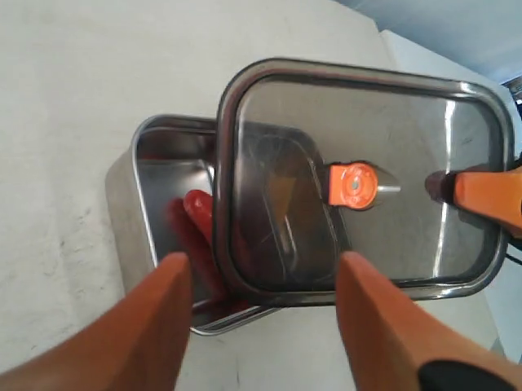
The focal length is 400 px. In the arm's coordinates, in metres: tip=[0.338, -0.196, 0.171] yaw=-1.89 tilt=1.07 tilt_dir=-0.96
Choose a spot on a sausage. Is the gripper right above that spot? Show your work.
Sausage: pixel (200, 220)
Going straight down, the gripper lands at: (25, 319)
Offset right in the image ≈ 0.106 m
Offset up in the image ≈ 0.079 m
Image right, in the arm's axes = (cos(yaw), sin(yaw)) = (cos(-1.89), sin(-1.89)) = (-0.314, -0.949)
Image up, in the arm's axes = (-sin(yaw), cos(yaw)) = (0.949, -0.314)
Move = offset right × image right + offset up × image up = 0.106 × (-0.314, -0.949) + 0.079 × (0.949, -0.314) = (0.042, -0.125) m
Goal = tip + move = (0.338, -0.196) + (0.042, -0.125) = (0.380, -0.321) m
Length of the move = √(0.042² + (-0.125)²) = 0.132 m
Lined up (within 0.02 m)? 0.132 ≥ 0.02, so no
